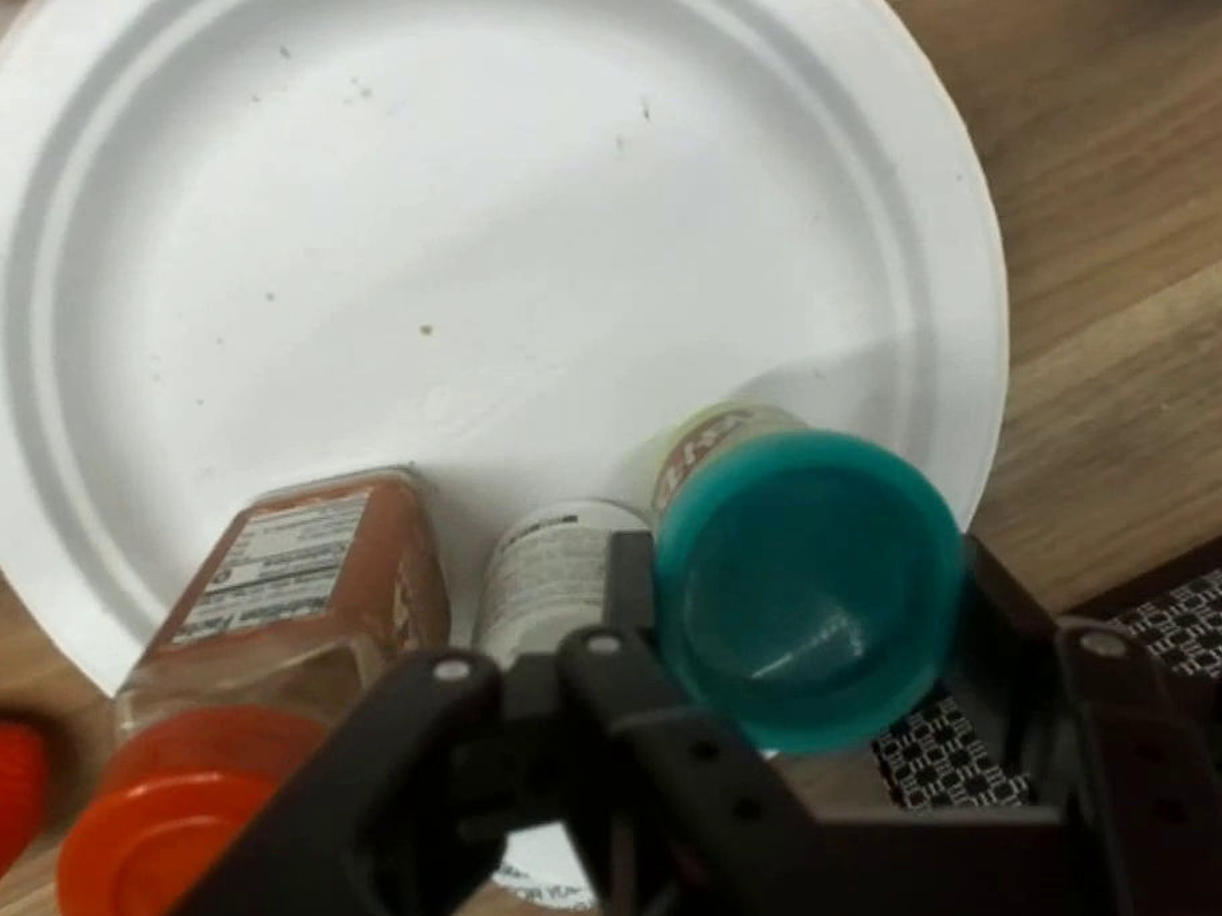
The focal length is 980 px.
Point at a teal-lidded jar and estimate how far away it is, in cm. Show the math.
Position in the image: (805, 527)
Edges: (656, 555), (956, 615)
Size in pixels = √((956 - 656)² + (615 - 555)²) = 306 px
Physical size ≈ 4.8 cm
Distance from the camera = focal length × physical size / size in pixels = 980 × 4.8 / 306 = 15.4 cm
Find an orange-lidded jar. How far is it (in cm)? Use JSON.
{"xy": [310, 601], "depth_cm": 16.7}
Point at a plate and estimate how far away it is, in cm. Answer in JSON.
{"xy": [429, 219], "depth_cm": 20.7}
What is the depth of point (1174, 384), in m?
0.232
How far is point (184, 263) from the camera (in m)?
0.207
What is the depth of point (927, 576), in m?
0.153
